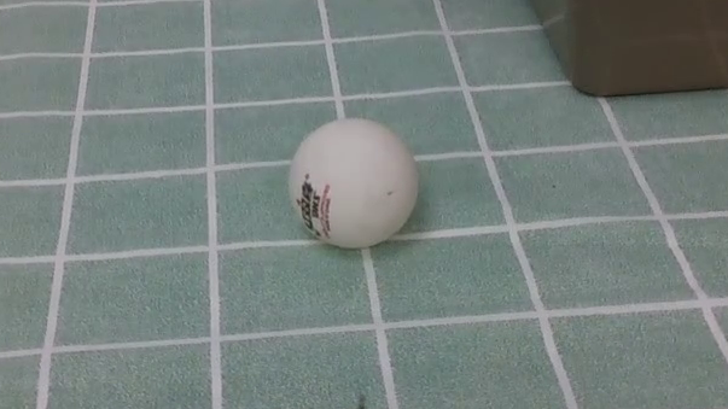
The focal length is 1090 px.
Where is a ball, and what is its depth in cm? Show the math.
Position in the image: (351, 165)
Opposite edges: (289, 183), (418, 183)
Size in pixels = 418 - 289 = 129 px
Real size ≈ 3.8 cm
Depth = focal length * real size / size in pixels = 1090 * 3.8 / 129 = 32.1 cm
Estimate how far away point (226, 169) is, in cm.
36.9
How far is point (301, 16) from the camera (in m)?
0.45
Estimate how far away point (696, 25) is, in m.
0.37
